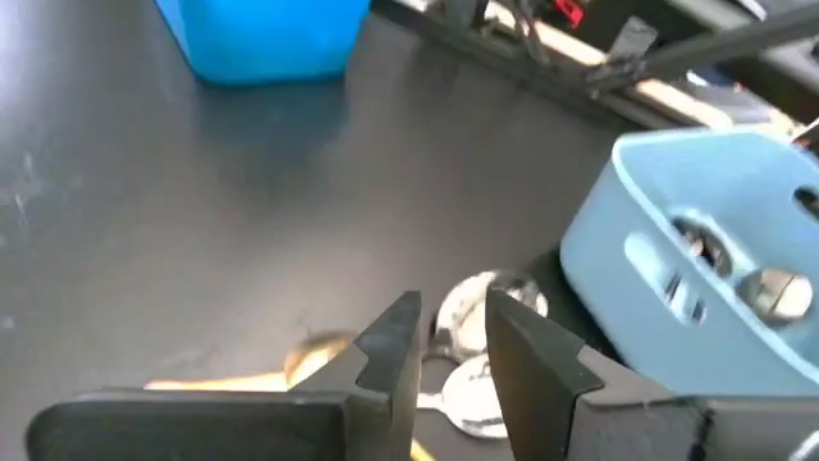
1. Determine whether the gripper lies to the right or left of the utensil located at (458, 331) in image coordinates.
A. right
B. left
B
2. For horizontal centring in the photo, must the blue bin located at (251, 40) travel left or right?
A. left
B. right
B
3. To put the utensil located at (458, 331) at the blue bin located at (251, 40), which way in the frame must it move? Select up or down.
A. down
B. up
B
